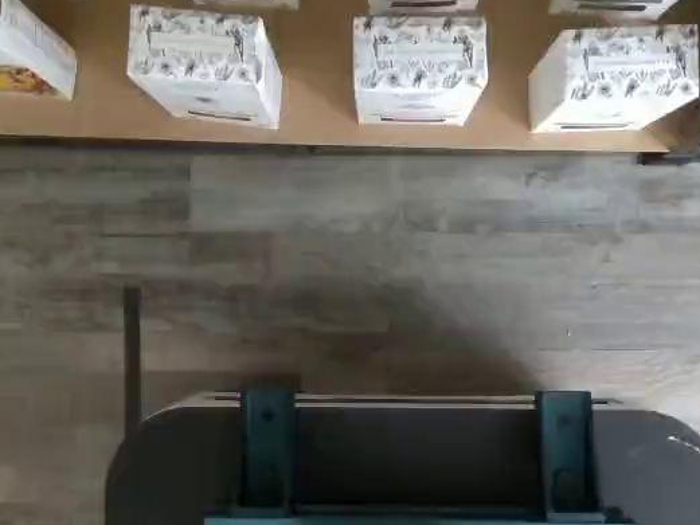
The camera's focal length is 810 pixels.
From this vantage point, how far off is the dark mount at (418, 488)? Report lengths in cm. Around 65.9 centimeters
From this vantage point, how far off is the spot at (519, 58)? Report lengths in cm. Around 93.8 centimeters
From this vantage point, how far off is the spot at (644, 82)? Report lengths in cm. Around 76.3 centimeters
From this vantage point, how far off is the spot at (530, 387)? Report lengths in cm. Around 98.3 centimeters
